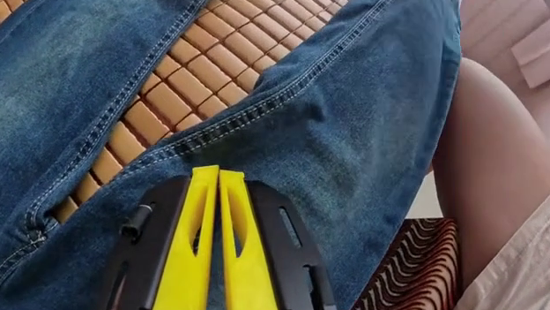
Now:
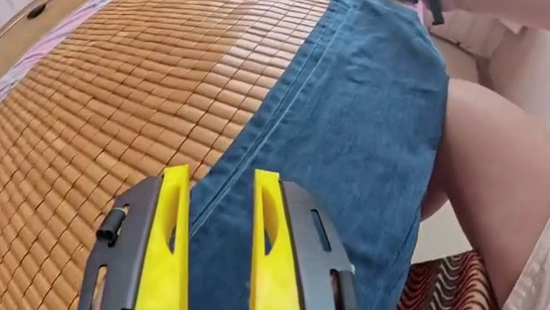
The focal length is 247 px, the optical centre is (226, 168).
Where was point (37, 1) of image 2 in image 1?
out of view
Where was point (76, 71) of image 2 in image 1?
out of view
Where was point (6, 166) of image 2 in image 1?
out of view
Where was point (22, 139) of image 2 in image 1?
out of view
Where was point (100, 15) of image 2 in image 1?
out of view
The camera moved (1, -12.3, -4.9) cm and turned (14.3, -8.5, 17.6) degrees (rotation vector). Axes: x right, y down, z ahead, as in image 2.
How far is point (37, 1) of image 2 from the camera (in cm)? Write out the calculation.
Match in image 1: out of view, so can't triangulate
Depth by eye ≈ 128.4 cm
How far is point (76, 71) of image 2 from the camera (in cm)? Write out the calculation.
Match in image 1: out of view, so can't triangulate
Depth by eye ≈ 62.8 cm
